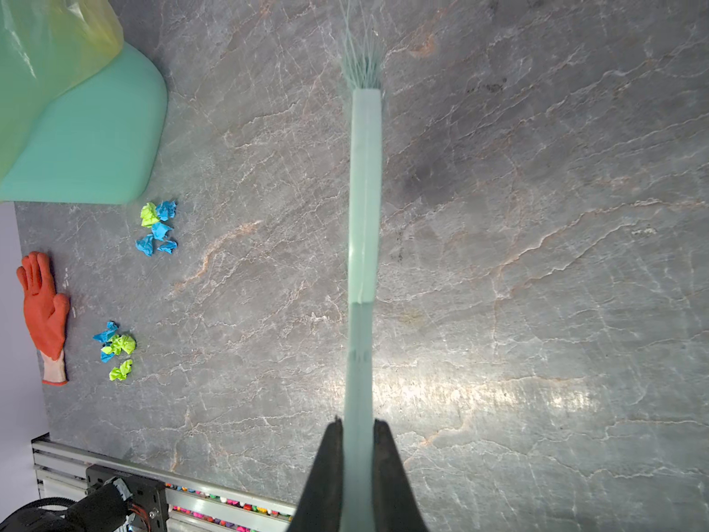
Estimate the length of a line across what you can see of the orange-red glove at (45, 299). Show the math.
Actual size ≈ 22.4 cm
Opposite edges: (37, 252), (60, 385)
Apparent size = √((60 − 37)² + (385 − 252)²) = 135 px
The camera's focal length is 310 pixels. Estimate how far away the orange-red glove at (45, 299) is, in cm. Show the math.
Depth = focal length × actual size ÷ apparent size = 310 × 22.4 ÷ 135 = 51.4 cm
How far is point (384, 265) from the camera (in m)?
0.28
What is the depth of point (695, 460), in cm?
20.2
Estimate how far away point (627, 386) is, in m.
0.21
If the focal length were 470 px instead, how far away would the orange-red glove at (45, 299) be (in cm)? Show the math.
Depth = focal length × actual size ÷ apparent size = 470 × 22.4 ÷ 135 = 78.0 cm
